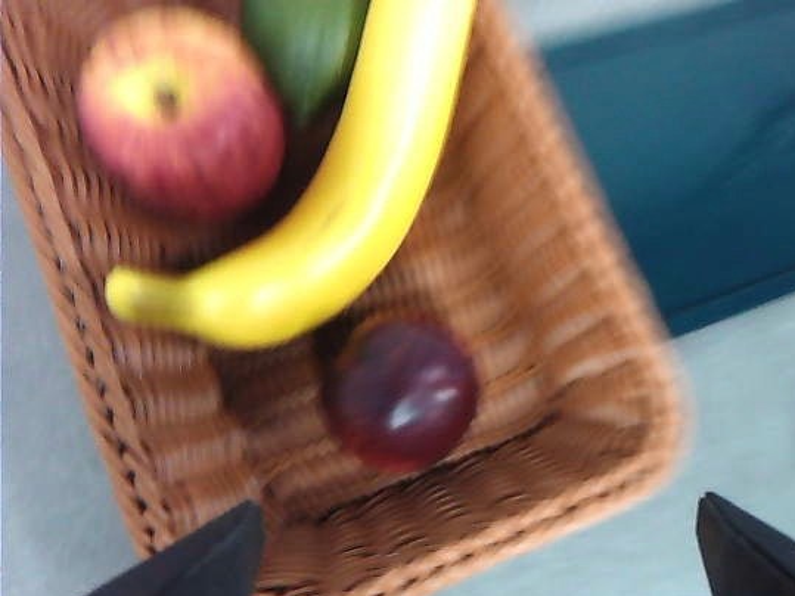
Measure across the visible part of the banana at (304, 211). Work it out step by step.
Real size ≈ 16.1 cm
Edges: (187, 334), (470, 39)
Size in pixels = √((470 − 187)² + (334 − 39)²) = 409 px
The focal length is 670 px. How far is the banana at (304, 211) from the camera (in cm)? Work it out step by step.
Depth = focal length × real size / size in pixels = 670 × 16.1 / 409 = 26.4 cm
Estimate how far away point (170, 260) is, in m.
0.277
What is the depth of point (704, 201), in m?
0.332
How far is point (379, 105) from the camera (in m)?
0.258
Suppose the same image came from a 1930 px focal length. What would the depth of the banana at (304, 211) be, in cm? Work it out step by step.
Depth = focal length × real size / size in pixels = 1930 × 16.1 / 409 = 76.0 cm
